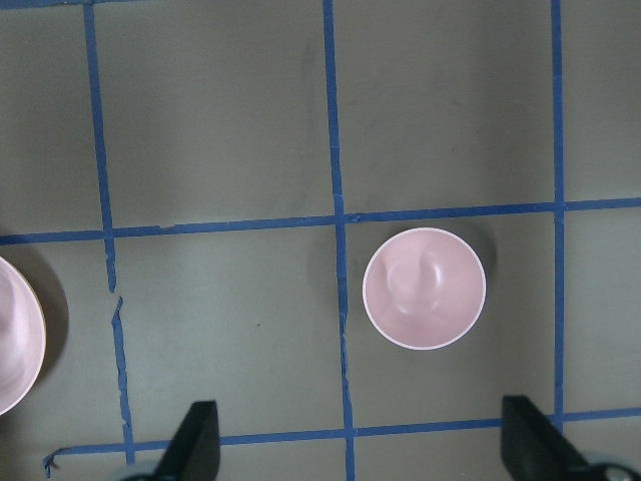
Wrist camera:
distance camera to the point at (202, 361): 19.8 inches
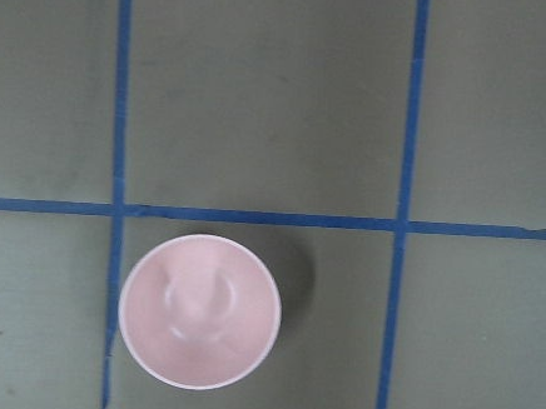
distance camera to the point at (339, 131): 19.0 inches
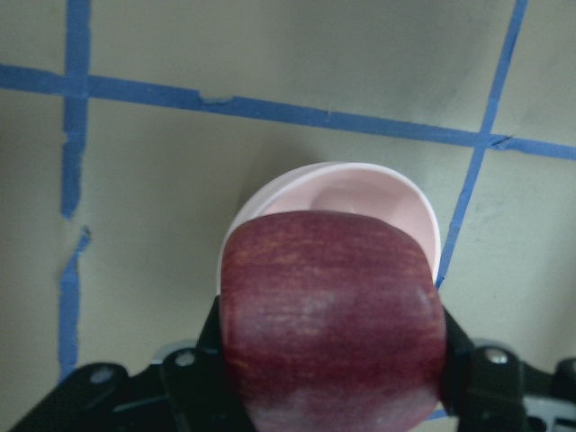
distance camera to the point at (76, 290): 8.6 inches
